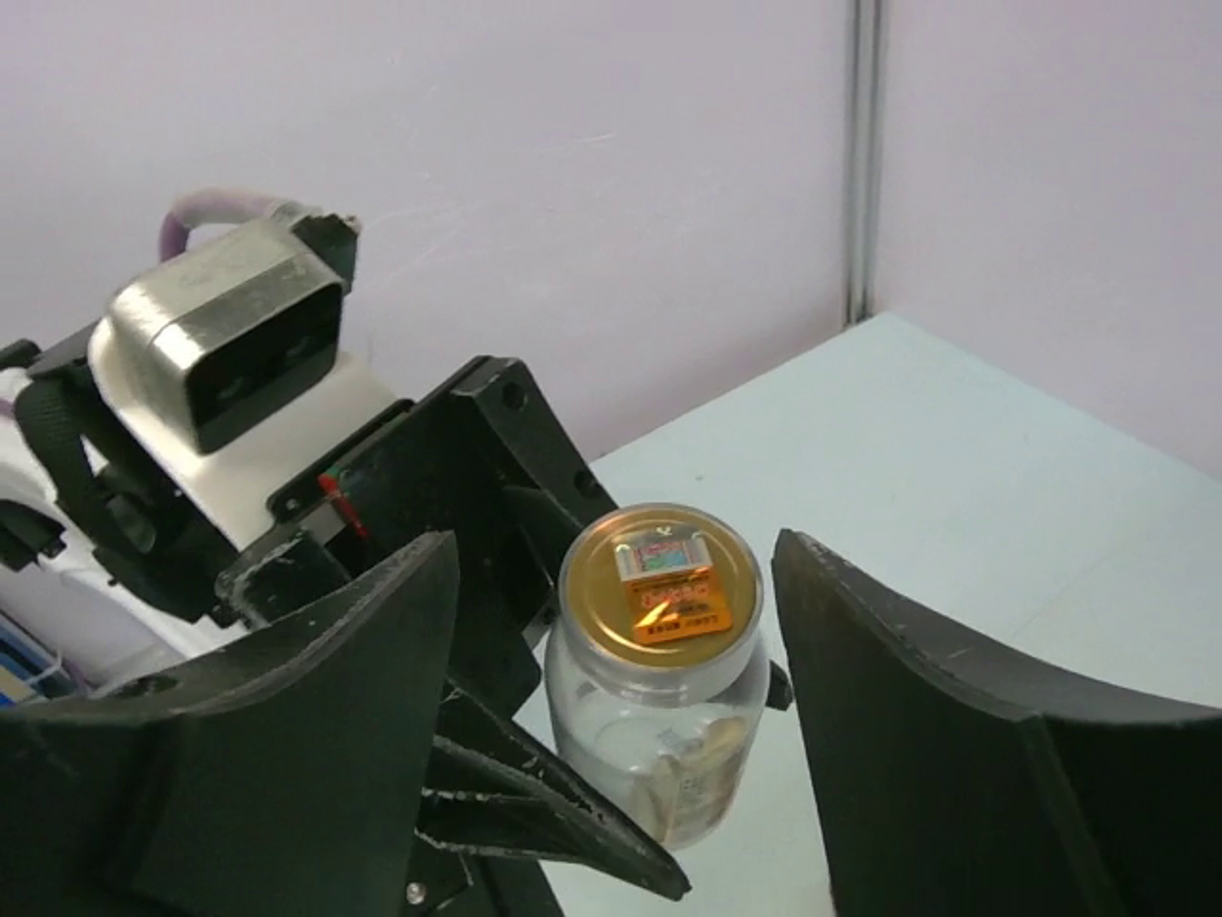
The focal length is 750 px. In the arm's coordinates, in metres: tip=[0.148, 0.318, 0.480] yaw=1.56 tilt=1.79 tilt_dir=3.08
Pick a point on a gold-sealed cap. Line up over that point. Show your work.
Gold-sealed cap: pixel (659, 583)
Going straight down, the gripper lands at: (615, 555)
Gap right in the picture ≈ 0.008 m
Gap up in the picture ≈ -0.006 m
Picture right, in the arm's axes = (cos(yaw), sin(yaw)) = (cos(1.56), sin(1.56)) = (0.011, 1.000)
Picture up, in the arm's axes = (-sin(yaw), cos(yaw)) = (-1.000, 0.011)
Move = gap right × picture right + gap up × picture up = 0.008 × (0.011, 1.000) + (-0.006) × (-1.000, 0.011) = (0.006, 0.008) m
Goal = tip + move = (0.148, 0.318) + (0.006, 0.008) = (0.154, 0.326) m
Distance to move = √(0.006² + 0.008²) = 0.010 m
Lined up before moving (within 0.02 m)? 0.010 < 0.02, so yes
